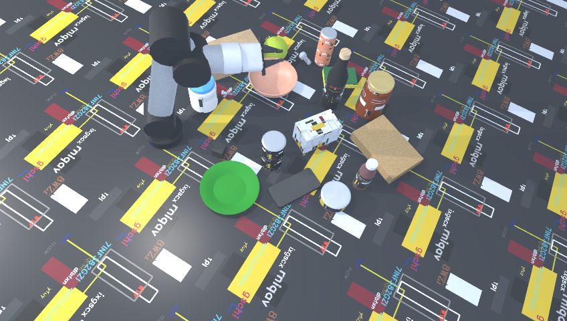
How far into the scene is the bottle at (365, 174), counting from the camera (centimetres)? Leave out the unit.
103.8

Estimate depth: the jar at (204, 97). Use centimetres. Leave out the unit.
112.3

Where along the depth axis is the can at (273, 150), counting from the camera (centimetres)? Leave out the unit.
101.7

i need the depth for pixel (315, 138)
Use centimetres. Leave out the unit.
110.8

The can at (273, 150) is how far from the jar at (204, 97) (centimetres)? Leave out the unit.
27.8

